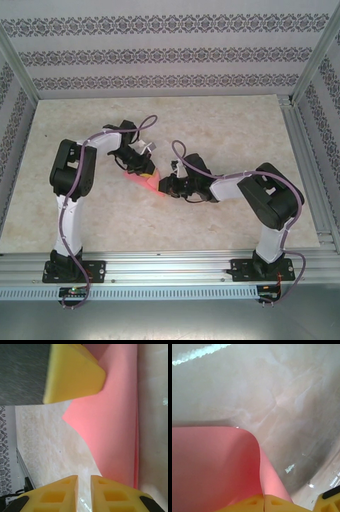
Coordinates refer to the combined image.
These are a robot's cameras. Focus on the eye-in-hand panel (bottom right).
The TCP, moving up or down in the tool frame to center on the paper at (196, 466), needs to go 30 mm up.
The horizontal offset in the image from the tool tip to the paper at (196, 466) is 31 mm left.
